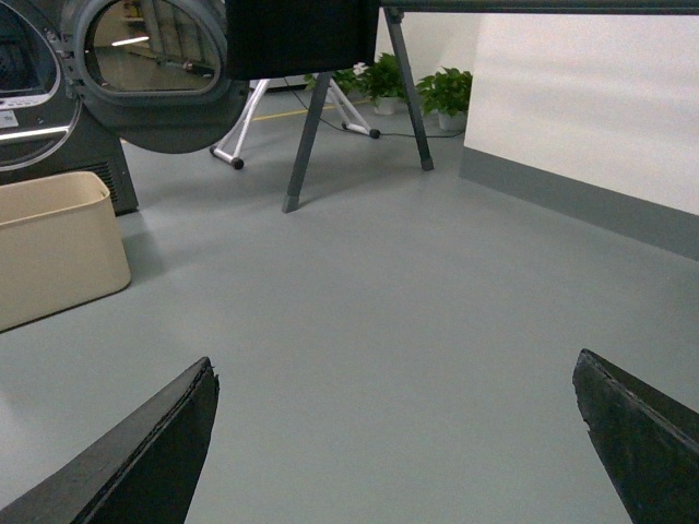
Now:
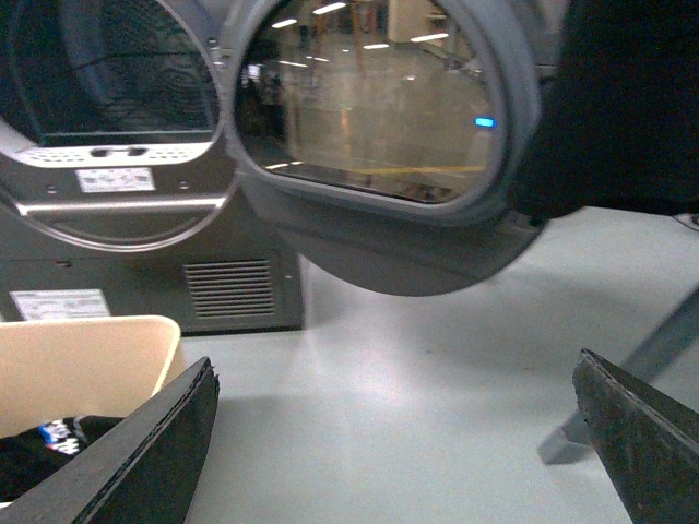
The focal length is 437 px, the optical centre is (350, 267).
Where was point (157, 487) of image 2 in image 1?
on the gripper
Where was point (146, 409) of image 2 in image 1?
on the gripper
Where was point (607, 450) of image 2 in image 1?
on the gripper
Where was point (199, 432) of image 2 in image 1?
on the gripper
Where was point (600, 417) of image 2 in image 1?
on the gripper
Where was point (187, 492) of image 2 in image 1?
on the gripper
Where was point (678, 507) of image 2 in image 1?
on the gripper
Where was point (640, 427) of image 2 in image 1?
on the gripper
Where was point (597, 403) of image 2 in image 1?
on the gripper
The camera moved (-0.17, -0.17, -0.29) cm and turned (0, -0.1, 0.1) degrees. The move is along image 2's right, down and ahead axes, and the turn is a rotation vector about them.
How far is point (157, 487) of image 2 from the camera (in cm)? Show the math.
Same point in image 1: it moves with the camera, so can't triangulate
Depth by eye ≈ 7.5 cm
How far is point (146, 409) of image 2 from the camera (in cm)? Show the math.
Same point in image 1: it moves with the camera, so can't triangulate
Depth by eye ≈ 7.8 cm
